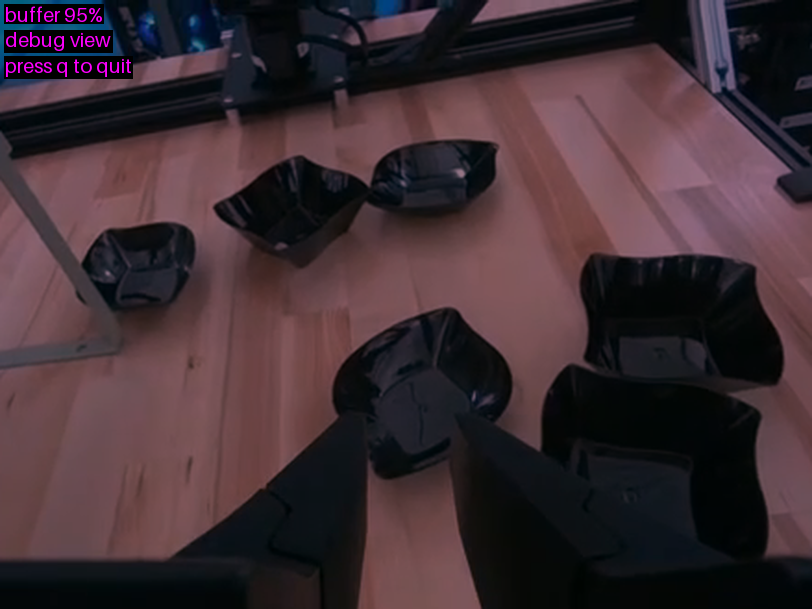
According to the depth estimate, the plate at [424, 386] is 31.3 centimetres from the camera.
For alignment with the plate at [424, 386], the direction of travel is right.
